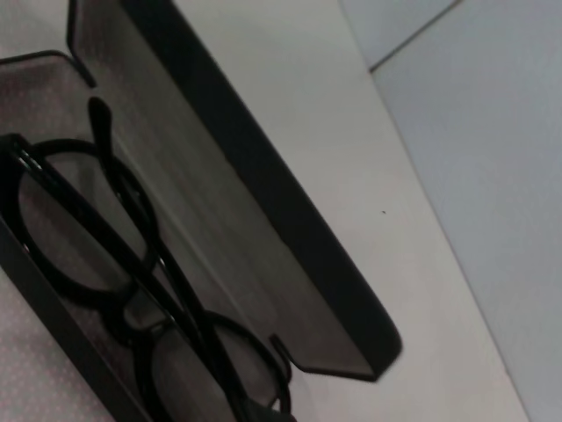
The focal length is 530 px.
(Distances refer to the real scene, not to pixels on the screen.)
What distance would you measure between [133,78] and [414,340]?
0.759 ft

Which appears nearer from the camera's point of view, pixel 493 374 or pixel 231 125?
pixel 231 125

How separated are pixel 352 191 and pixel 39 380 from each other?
0.231 m

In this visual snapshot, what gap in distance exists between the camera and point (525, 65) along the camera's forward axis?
1.184 feet

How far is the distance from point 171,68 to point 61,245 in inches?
2.93

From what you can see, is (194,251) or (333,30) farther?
(333,30)

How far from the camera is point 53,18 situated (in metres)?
0.231

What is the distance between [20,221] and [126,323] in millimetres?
48

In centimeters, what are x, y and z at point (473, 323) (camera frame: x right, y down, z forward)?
(13.7, 8.1, 39.2)

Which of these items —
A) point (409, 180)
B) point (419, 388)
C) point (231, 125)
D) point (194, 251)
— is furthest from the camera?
point (409, 180)

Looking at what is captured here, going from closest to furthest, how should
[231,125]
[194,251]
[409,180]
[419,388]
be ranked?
1. [231,125]
2. [194,251]
3. [419,388]
4. [409,180]

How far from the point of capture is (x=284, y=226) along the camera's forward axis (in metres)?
0.151

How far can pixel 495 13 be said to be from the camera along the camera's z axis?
36.9 cm

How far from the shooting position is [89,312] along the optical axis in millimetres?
176

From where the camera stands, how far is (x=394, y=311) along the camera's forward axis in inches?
12.77

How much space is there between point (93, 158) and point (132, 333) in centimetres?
6.6

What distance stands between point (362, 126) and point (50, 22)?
0.234 meters

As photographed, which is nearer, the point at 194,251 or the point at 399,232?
the point at 194,251

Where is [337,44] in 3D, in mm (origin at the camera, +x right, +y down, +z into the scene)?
(41, -134, 427)

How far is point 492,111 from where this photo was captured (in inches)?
14.96

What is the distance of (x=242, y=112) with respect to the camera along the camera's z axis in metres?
0.153

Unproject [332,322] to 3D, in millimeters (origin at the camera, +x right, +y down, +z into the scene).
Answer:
(13, 32, 155)

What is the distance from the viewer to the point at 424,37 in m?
0.406
